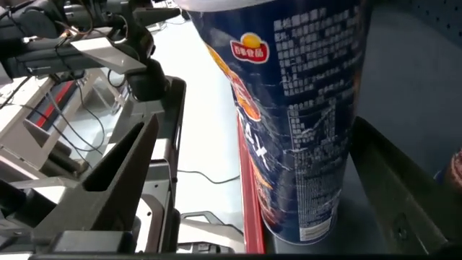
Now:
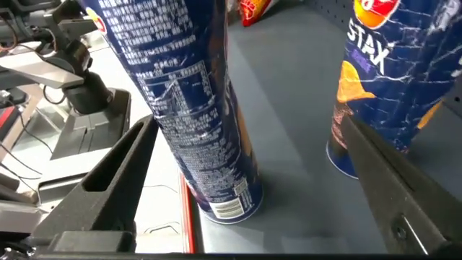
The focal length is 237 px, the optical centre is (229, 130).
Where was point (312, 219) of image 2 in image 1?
out of view
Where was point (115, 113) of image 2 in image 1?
[170, 103]
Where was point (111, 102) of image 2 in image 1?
[168, 91]
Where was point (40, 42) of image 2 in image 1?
[111, 28]
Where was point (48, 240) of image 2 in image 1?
on the gripper
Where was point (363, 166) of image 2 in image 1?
on the gripper
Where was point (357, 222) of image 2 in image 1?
out of view
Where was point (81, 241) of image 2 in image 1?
on the gripper
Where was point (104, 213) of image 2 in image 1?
on the gripper
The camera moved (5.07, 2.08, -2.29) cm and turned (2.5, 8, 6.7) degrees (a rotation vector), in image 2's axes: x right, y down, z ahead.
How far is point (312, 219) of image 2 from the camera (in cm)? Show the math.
In image 1: out of view, so can't triangulate
Depth by eye ≈ 21.4 cm
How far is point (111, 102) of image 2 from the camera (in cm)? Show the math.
In image 1: (168, 91)
Lens distortion: small
Corrected for the turn = (168, 91) rotated by (-2.5, -8, -6.7) degrees = (128, 110)
Parallax in x = 128 − 111 = 17 px
Pixels from centre = 128 − 229 = -101 px
Depth = (focal length × move right − pixels from centre × move ahead) ÷ parallax = (237 × 5.07 − (-101) × (-2.29)) ÷ 17 = (1201.59 − 231.29) ÷ 17 = 970.3 ÷ 17 = 57.1 cm
